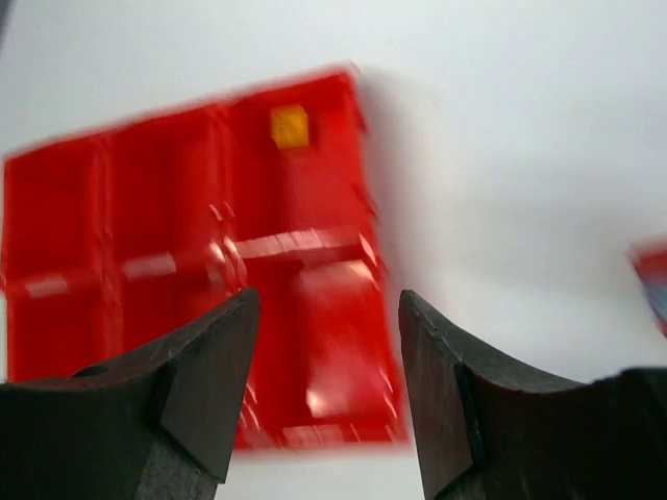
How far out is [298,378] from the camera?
15.02 inches

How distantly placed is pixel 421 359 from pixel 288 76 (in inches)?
15.23

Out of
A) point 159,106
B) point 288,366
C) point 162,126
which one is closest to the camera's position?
point 288,366

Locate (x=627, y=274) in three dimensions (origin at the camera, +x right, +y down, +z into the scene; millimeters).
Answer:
(236, 22, 334)

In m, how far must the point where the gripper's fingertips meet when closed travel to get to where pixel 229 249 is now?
0.20

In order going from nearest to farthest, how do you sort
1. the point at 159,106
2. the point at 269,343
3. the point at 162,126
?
the point at 269,343 → the point at 162,126 → the point at 159,106

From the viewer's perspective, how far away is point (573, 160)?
0.35 meters

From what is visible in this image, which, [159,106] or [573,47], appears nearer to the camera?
[573,47]

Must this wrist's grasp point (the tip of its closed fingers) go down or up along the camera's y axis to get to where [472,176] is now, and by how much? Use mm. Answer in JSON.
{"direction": "up", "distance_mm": 83}

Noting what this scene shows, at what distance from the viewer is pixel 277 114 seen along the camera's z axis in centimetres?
39.0

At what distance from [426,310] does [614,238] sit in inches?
11.75

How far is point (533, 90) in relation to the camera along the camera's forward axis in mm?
367

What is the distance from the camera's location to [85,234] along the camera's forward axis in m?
0.47

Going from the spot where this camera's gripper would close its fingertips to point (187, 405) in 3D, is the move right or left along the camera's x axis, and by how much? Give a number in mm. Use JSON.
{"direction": "left", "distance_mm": 28}

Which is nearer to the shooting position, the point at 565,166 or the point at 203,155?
the point at 565,166

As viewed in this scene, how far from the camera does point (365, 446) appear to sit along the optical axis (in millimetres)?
323

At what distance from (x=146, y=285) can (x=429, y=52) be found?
34.4 cm

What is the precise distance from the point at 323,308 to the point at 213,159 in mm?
165

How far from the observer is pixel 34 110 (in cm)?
50.1

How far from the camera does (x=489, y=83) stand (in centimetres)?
37.7

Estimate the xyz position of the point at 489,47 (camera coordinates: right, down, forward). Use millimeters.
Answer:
(138, -188, 380)

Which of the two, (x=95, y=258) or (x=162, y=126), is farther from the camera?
(x=162, y=126)

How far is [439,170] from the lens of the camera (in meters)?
0.38

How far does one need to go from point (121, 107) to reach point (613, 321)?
0.55 meters

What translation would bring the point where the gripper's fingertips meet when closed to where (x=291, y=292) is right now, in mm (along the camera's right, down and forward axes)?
(-43, 24, 245)

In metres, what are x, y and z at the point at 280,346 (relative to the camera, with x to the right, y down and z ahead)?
(-0.054, 0.088, 0.364)

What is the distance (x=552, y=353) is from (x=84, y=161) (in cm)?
51.5
